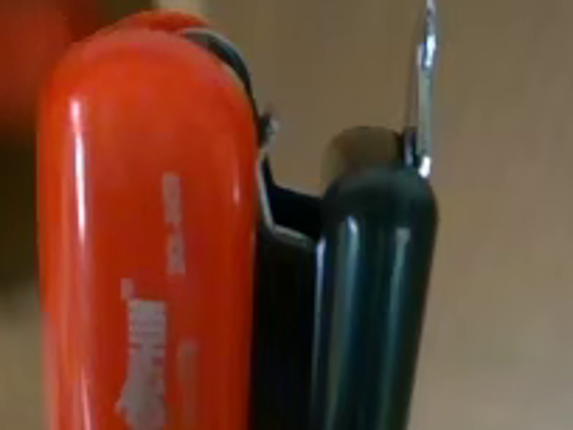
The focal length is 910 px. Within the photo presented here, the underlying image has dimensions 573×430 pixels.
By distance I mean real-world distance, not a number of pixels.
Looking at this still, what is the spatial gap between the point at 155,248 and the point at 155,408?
12 mm

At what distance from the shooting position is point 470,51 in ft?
0.78

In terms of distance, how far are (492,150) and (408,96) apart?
0.03 m

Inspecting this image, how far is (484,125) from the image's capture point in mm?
238

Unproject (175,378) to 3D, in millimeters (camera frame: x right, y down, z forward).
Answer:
(-8, 12, 66)

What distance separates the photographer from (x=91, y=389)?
66mm

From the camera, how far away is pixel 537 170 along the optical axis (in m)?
0.24

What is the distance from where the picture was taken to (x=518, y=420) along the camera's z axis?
0.770 ft

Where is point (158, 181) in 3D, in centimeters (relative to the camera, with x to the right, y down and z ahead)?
(-0.9, -0.2, 6.3)

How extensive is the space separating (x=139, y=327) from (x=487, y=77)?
189mm

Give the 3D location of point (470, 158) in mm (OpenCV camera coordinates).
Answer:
(46, -14, 237)

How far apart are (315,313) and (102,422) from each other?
18 mm

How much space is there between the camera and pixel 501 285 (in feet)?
0.78

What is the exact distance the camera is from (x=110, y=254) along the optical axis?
6.3cm

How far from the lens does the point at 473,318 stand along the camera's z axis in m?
0.24

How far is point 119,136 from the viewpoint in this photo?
0.06m

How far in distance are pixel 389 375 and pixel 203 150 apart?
22 mm
